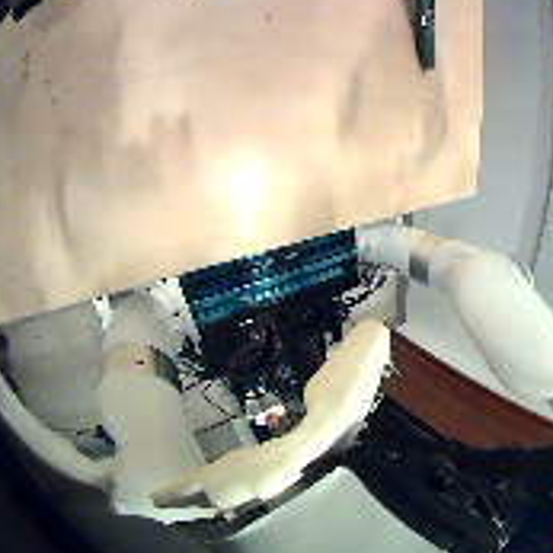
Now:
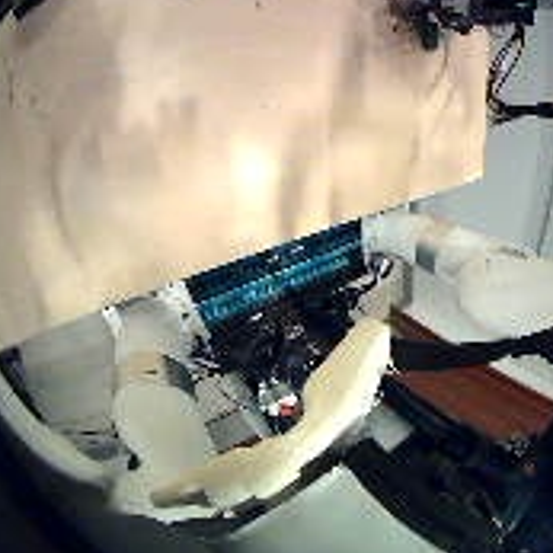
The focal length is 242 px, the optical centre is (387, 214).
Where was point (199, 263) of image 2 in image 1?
[193, 262]
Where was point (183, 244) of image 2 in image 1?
[179, 242]
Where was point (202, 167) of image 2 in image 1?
[203, 168]
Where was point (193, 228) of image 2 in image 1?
[190, 227]
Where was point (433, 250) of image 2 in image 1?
[426, 262]
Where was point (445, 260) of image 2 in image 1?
[439, 272]
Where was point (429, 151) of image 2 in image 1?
[425, 167]
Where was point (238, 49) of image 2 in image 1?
[244, 58]
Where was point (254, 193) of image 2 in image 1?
[251, 196]
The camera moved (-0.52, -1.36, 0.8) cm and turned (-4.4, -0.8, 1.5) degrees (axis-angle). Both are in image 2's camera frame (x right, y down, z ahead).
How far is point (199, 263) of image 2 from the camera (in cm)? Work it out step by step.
Same point in image 1: (193, 262)
Lens distortion: too large to triangulate
Estimated depth ≈ 24.2 cm
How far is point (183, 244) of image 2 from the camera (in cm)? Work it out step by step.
Same point in image 1: (179, 242)
Lens distortion: too large to triangulate
Estimated depth ≈ 22.4 cm
